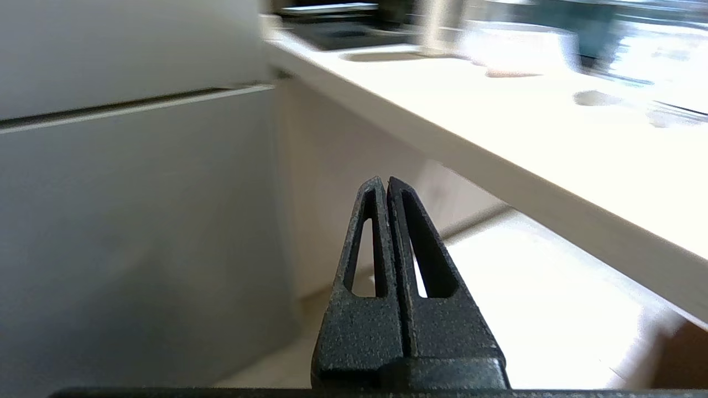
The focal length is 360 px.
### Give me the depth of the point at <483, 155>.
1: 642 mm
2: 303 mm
2: 303 mm

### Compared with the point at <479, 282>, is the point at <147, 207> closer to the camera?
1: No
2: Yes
2: Yes

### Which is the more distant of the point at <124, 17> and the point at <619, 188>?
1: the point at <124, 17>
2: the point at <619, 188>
1: the point at <124, 17>

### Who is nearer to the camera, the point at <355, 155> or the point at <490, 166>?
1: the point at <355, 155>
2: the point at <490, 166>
2: the point at <490, 166>

